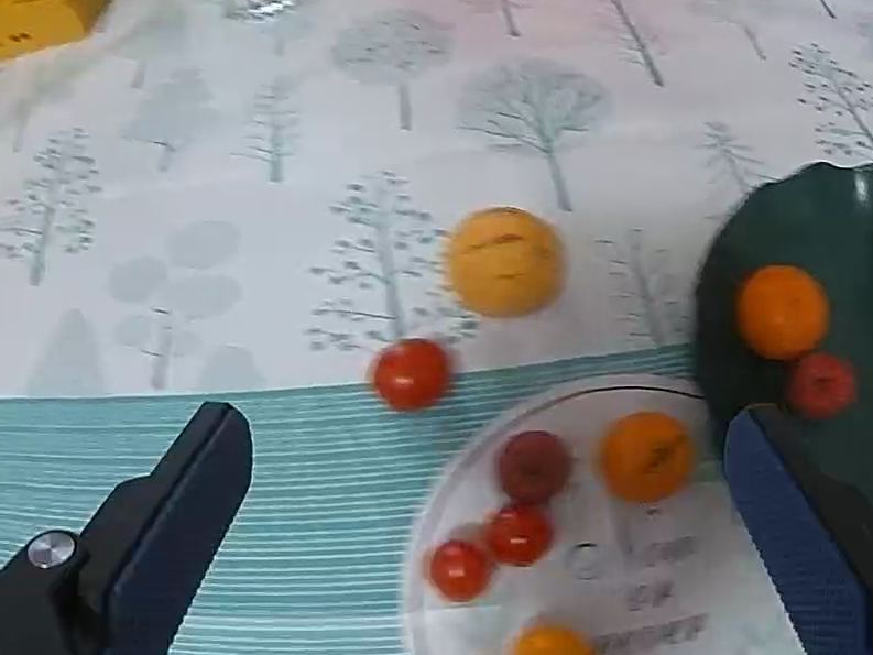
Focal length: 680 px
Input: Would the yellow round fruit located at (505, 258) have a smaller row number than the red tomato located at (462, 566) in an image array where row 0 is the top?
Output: yes
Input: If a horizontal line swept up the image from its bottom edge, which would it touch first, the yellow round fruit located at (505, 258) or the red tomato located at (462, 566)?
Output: the red tomato
